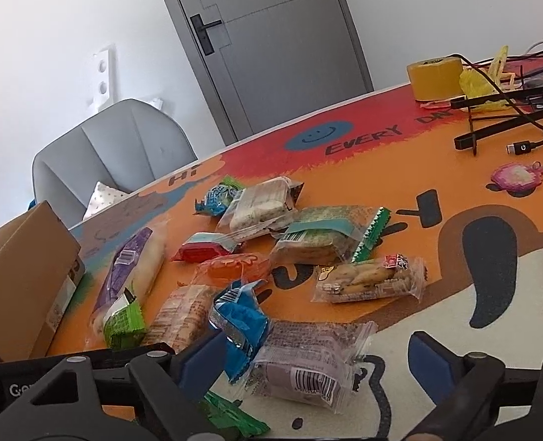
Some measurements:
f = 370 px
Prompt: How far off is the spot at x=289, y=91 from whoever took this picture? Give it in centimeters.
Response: about 195.1 centimeters

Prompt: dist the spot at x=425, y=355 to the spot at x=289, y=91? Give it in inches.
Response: about 78.5 inches

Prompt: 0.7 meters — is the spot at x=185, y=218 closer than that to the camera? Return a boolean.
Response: true

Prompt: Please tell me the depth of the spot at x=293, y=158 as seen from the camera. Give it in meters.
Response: about 0.449 meters

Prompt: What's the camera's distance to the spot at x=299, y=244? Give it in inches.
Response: about 9.8 inches

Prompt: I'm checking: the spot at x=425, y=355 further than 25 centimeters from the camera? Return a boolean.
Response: false

